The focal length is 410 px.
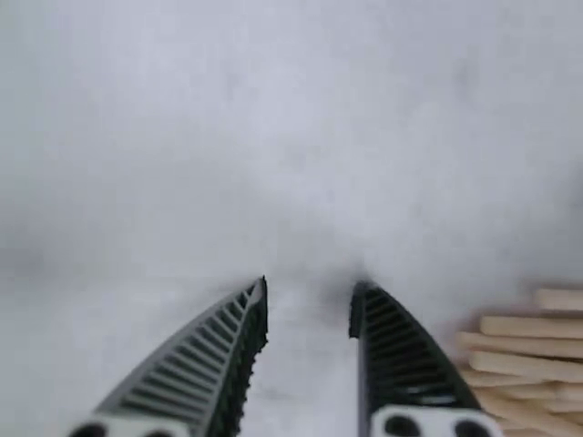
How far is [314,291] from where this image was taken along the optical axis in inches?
5.13

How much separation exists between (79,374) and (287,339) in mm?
73

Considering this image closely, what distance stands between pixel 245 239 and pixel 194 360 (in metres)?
0.041

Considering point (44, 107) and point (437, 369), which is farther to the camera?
point (44, 107)

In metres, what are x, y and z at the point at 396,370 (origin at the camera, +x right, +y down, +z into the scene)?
(0.023, 0.033, 0.091)

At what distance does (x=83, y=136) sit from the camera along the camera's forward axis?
0.117 metres

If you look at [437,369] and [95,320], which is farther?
[95,320]

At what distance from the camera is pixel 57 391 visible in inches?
5.68

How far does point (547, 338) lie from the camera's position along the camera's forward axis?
128 millimetres

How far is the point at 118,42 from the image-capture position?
0.360 ft

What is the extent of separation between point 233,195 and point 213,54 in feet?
0.128

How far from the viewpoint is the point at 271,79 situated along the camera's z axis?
11.2 centimetres

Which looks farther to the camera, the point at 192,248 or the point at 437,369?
the point at 192,248

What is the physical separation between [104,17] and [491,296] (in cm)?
13.6

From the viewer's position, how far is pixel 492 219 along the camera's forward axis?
12.1cm

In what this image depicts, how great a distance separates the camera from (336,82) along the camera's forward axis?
0.366ft

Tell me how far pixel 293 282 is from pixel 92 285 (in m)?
0.064

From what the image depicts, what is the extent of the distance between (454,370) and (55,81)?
0.124 meters

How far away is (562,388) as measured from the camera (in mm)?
129

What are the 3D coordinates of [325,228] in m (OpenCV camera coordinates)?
(0.010, 0.003, 0.124)

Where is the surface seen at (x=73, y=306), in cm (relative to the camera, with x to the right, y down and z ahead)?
(-7.1, 2.8, 13.4)
